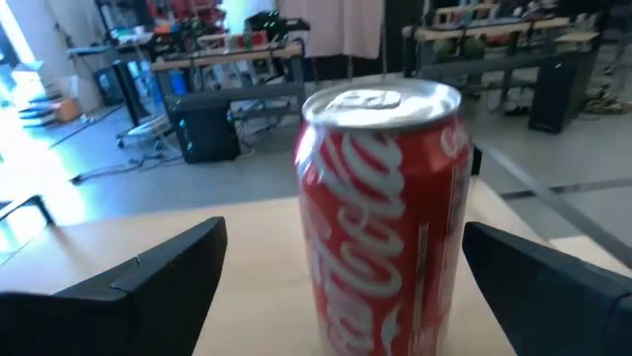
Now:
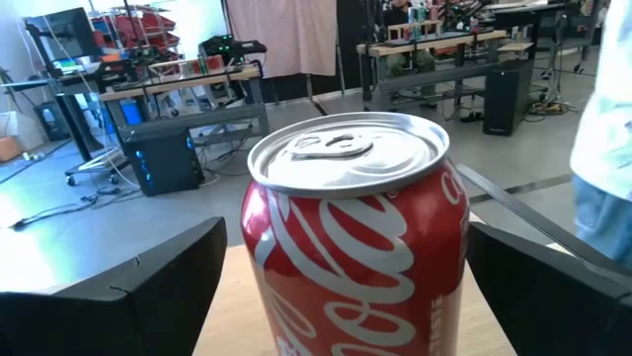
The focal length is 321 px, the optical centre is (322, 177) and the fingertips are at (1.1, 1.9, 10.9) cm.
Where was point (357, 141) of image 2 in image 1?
[388, 99]
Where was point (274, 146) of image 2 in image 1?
[324, 99]
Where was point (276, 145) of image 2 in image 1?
[326, 98]
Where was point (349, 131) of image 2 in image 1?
[382, 92]
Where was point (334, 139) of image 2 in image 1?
[370, 98]
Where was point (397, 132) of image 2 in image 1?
[419, 94]
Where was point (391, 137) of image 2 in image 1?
[414, 98]
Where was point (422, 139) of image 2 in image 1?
[438, 101]
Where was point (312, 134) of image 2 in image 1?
[354, 93]
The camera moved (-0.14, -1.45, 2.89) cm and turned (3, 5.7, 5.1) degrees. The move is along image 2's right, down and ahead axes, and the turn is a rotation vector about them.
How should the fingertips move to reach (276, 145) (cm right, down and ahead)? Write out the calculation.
Match in image 1: (326, 98)
Lens distortion: small
Without the rotation = (326, 98) rotated by (-3, -5.7, -5.1) degrees = (288, 117)
Parallax in y = 117 - 145 = -28 px
Pixels from centre = 117 - 177 = -60 px
Depth = (focal length * move down - pixels from centre * move ahead) / parallax = (321 * (-1.45) - (-60) * 2.89) / (-28) = (-465.45 - (-173.4)) / (-28) = -292.05 / (-28) = 10.4 cm
Right of the camera = (x - centre x) * depth / focal length = (276 - 322) * 10.4 / 321 = -1.5 cm
Down from the camera = (y - centre y) * depth / focal length = (145 - 177) * 10.4 / 321 = -1.0 cm
Offset = (right, down, depth) - fingertips = (-1.5, -1.0, 10.4) - (1.1, 1.9, 10.9) = (-2.6, -2.9, -0.5) cm
Would the fingertips close on that exact spot? no
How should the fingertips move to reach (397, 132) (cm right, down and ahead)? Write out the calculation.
Match in image 1: (419, 94)
Lens distortion: small
Without the rotation = (419, 94) rotated by (-3, -5.7, -5.1) degrees = (377, 107)
Parallax in y = 107 - 132 = -25 px
Pixels from centre = 107 - 177 = -70 px
Depth = (focal length * move down - pixels from centre * move ahead) / parallax = (321 * (-1.45) - (-70) * 2.89) / (-25) = (-465.45 - (-202.3)) / (-25) = -263.15 / (-25) = 10.5 cm
Right of the camera = (x - centre x) * depth / focal length = (397 - 322) * 10.5 / 321 = 2.5 cm
Down from the camera = (y - centre y) * depth / focal length = (132 - 177) * 10.5 / 321 = -1.5 cm
Offset = (right, down, depth) - fingertips = (2.5, -1.5, 10.5) - (1.1, 1.9, 10.9) = (1.4, -3.4, -0.4) cm
Would the fingertips close on that exact spot? no
